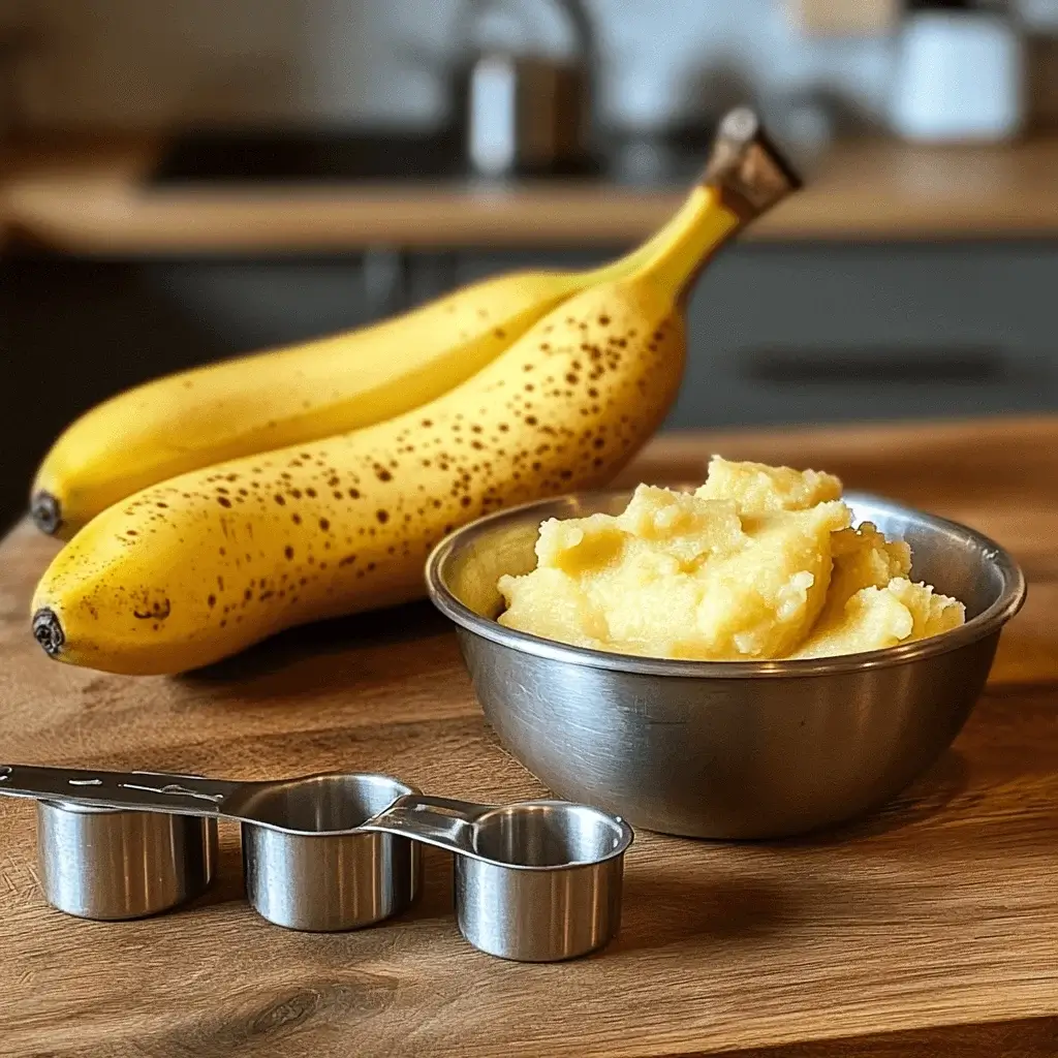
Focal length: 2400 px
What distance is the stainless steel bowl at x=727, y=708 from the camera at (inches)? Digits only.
18.3

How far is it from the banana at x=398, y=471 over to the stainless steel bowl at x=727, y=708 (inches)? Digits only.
6.7

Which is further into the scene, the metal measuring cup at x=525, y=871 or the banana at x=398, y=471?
banana

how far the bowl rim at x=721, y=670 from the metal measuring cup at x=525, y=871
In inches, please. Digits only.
2.2

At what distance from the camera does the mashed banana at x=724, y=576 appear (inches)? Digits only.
19.1

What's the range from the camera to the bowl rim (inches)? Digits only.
18.1

